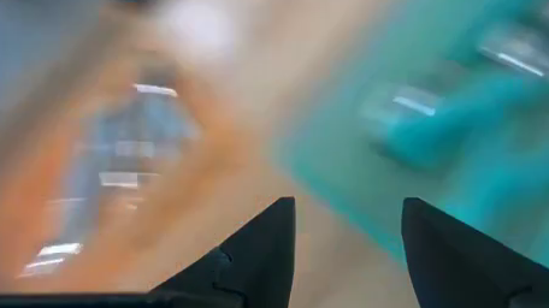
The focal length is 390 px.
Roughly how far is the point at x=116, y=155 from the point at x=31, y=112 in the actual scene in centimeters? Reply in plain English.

roughly 9.1 centimeters

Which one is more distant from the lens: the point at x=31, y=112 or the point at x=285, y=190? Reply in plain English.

Probably the point at x=31, y=112.

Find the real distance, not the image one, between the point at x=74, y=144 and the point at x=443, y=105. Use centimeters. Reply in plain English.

Just about 36.5 centimeters.

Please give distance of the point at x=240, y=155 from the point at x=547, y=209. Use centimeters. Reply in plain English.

They're about 22.6 centimeters apart.

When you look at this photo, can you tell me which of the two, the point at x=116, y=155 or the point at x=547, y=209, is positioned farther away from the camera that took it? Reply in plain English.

The more distant is the point at x=116, y=155.

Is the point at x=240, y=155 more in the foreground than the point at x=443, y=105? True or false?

False.

